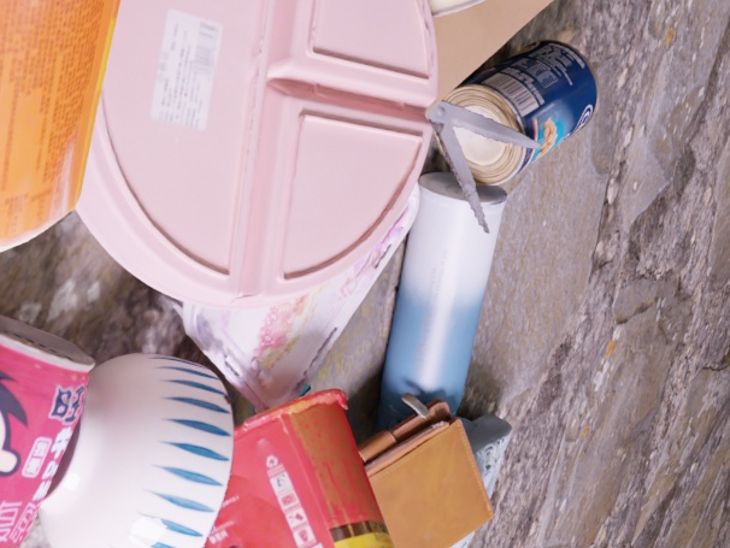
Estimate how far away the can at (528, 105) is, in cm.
79.5
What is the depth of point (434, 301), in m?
0.783
